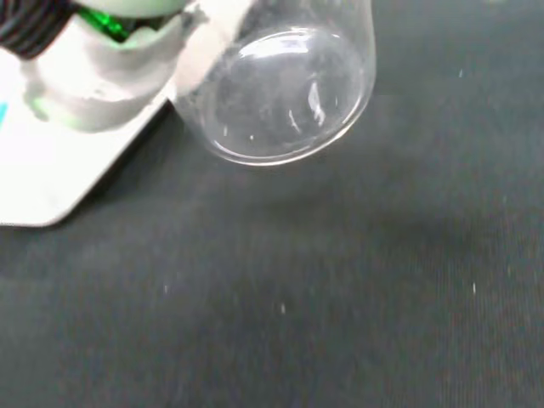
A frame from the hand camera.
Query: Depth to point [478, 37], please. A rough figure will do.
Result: 8 inches.
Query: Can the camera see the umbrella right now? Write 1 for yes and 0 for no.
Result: 0
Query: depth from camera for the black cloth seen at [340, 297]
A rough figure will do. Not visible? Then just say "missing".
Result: 5 inches.
